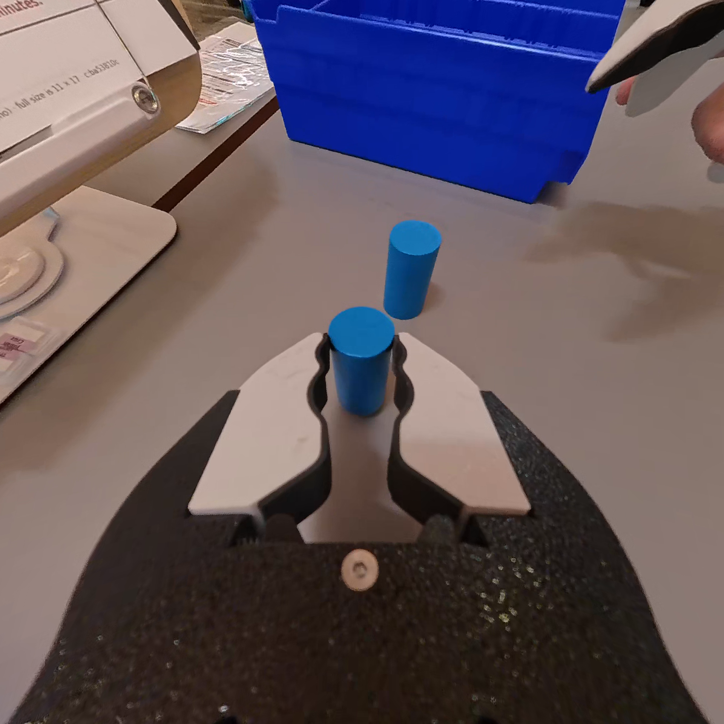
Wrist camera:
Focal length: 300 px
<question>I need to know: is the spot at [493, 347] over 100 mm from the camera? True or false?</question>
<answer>True</answer>
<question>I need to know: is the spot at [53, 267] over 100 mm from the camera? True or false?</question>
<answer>True</answer>
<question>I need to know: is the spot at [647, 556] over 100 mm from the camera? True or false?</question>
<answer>True</answer>
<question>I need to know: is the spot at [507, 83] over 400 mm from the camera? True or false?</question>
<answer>False</answer>
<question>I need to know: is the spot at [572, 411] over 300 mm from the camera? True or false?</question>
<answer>False</answer>
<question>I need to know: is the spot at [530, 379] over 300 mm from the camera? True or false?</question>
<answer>False</answer>
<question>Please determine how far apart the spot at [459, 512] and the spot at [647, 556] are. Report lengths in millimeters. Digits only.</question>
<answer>166</answer>
